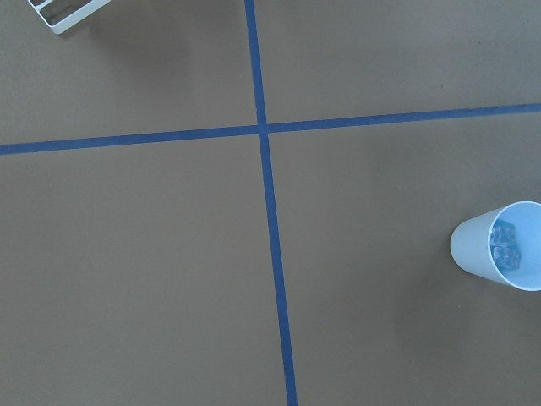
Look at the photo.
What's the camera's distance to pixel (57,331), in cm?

Around 38.1 cm.

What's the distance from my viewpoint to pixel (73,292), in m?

About 0.386 m.

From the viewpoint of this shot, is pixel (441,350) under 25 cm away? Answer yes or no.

No.

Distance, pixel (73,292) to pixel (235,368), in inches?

Best guess: 6.9 in.

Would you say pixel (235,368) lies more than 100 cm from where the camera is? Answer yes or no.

No.

